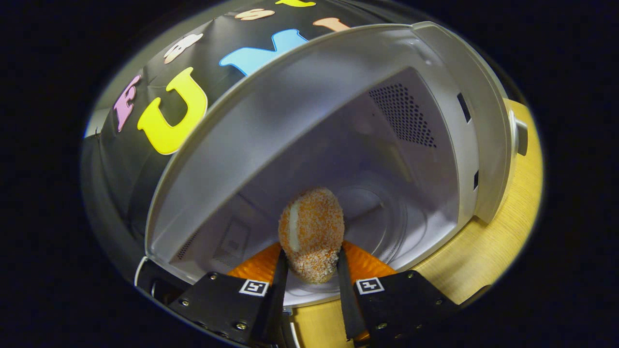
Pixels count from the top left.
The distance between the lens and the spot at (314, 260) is 10.6 cm.
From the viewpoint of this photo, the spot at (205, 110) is 34.1 cm away.
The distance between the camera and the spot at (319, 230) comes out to 11.1 cm.
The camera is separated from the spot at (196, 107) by 32.7 cm.
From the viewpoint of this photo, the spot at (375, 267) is 8.7 cm away.
